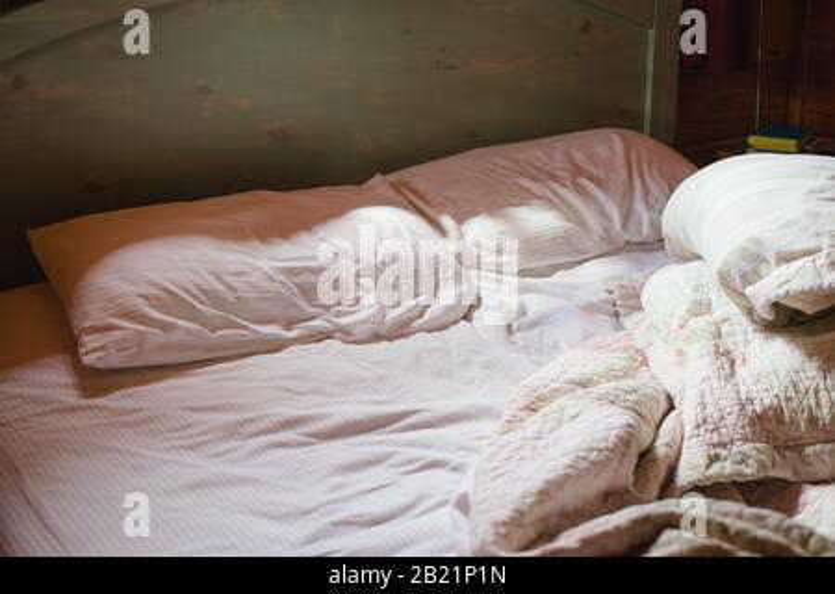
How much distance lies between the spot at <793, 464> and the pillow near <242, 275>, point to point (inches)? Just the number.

36.3

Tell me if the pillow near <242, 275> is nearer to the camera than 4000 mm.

yes

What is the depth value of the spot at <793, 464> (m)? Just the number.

2.038

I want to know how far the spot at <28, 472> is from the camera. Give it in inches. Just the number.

85.2

